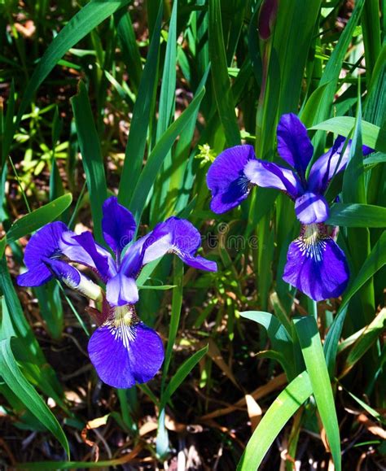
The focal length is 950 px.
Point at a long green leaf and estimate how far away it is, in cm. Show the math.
Position in the image: (90, 156)
Edges: (81, 81), (102, 242)
Span in pixels = √((102 − 81)² + (242 − 81)²) = 162 px
Actual span ≈ 7.6 cm
Depth = focal length × actual span ÷ span in pixels = 950 × 7.6 ÷ 162 = 44.6 cm
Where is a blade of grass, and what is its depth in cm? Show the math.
Position in the image: (141, 119)
Edges: (125, 204), (160, 2)
Span in pixels = √((160 − 125)² + (204 − 2)²) = 205 px
Actual span ≈ 9.4 cm
Depth = focal length × actual span ÷ span in pixels = 950 × 9.4 ÷ 205 = 43.6 cm
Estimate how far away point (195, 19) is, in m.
0.500
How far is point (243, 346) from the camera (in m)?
0.541
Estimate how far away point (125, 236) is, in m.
0.418
